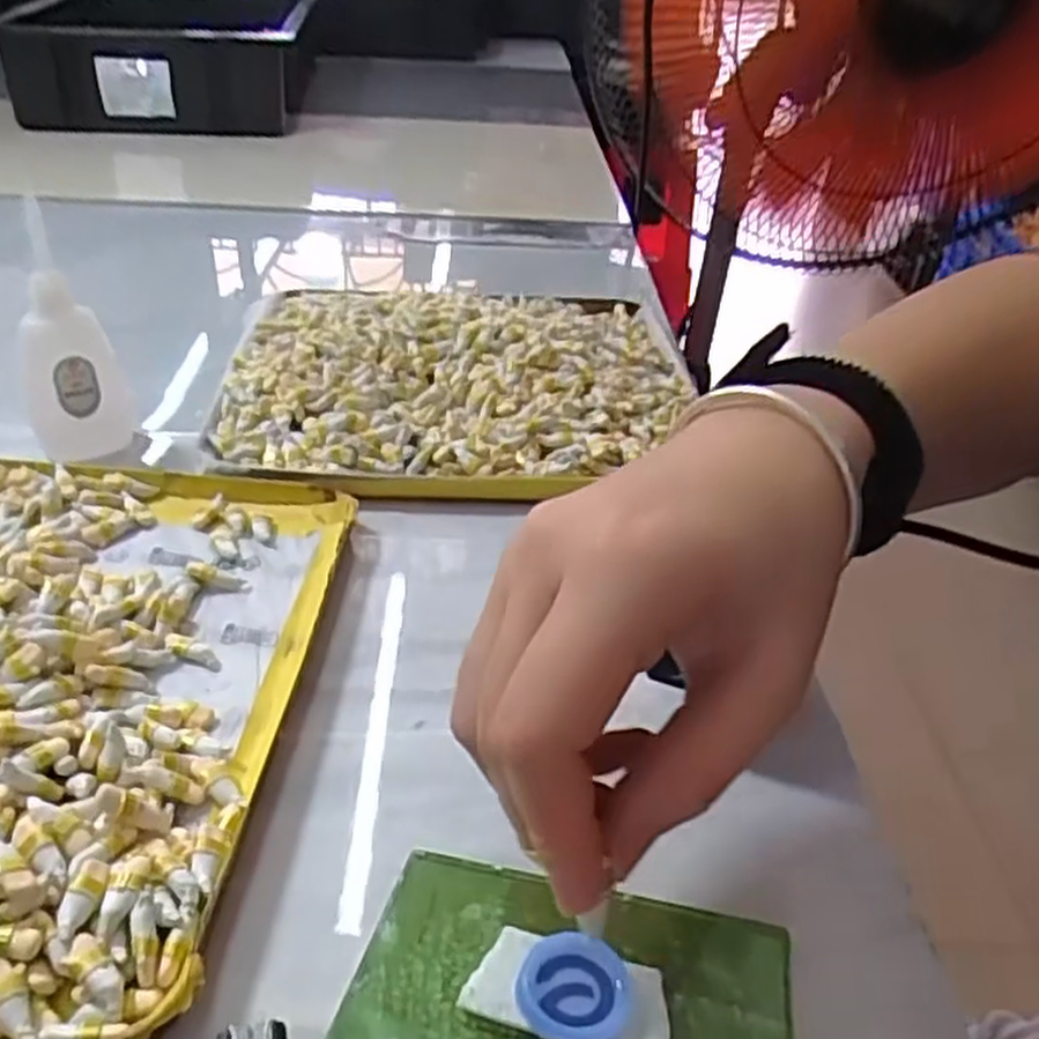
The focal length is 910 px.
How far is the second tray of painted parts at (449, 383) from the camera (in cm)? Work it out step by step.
Edges: (218, 392), (693, 392)
True size ≈ 25.0 cm
Apparent size = 693 - 218 = 475 px
Distance = focal length × true size / apparent size = 910 × 25.0 / 475 = 47.9 cm
